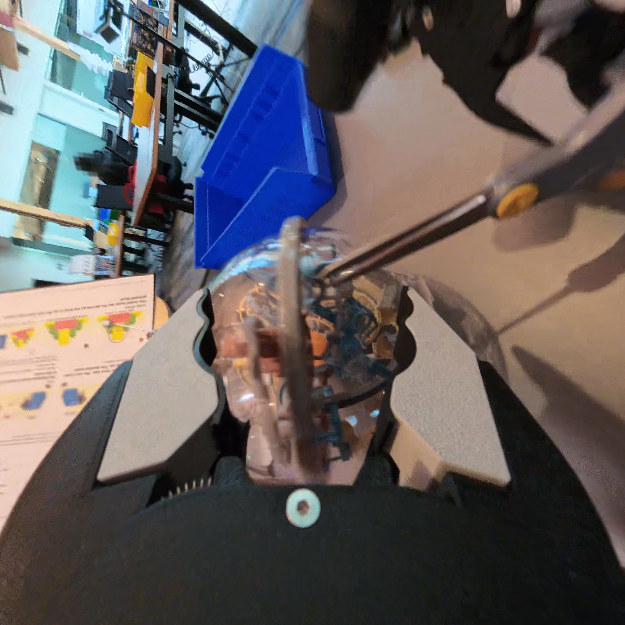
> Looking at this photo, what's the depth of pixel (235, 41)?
Roughly 1103mm from the viewpoint.
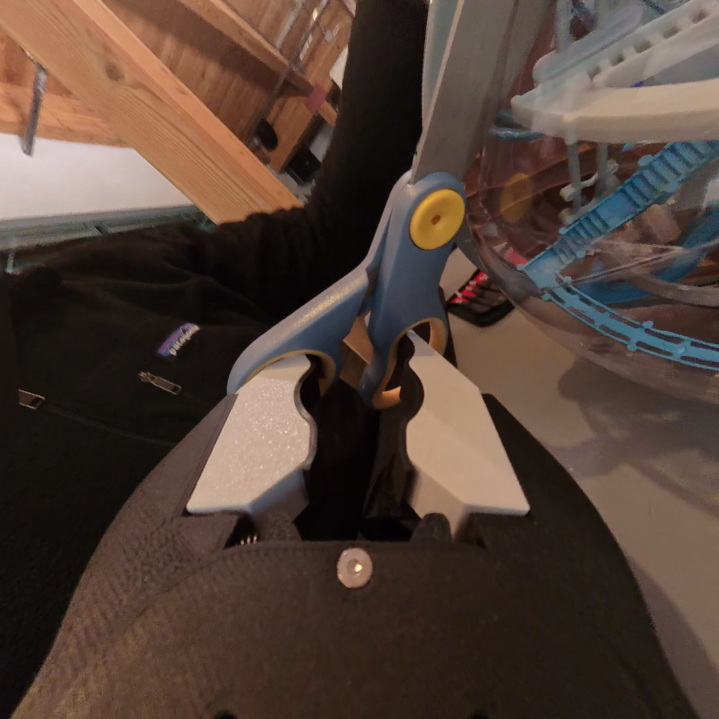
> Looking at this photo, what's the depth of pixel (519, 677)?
Roughly 39mm from the viewpoint.
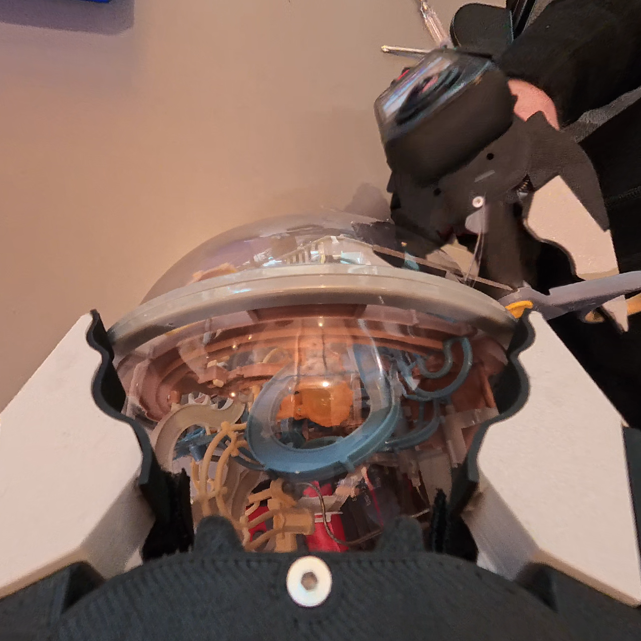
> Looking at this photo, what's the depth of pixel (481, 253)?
Roughly 206mm from the viewpoint.
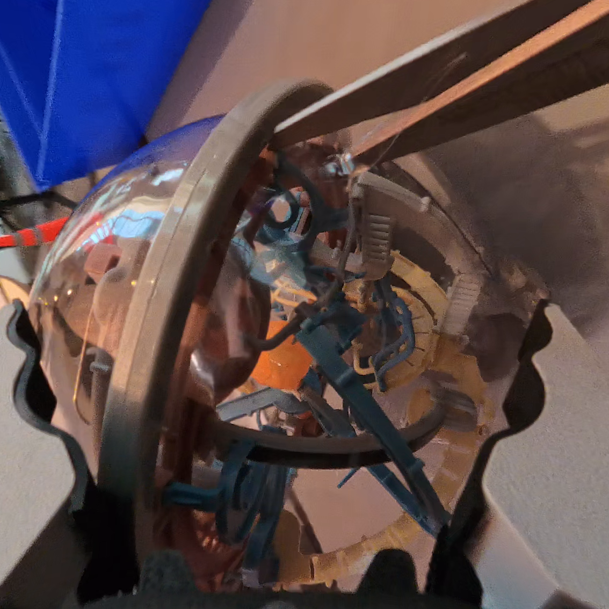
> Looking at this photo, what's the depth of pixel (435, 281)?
Roughly 132mm from the viewpoint.
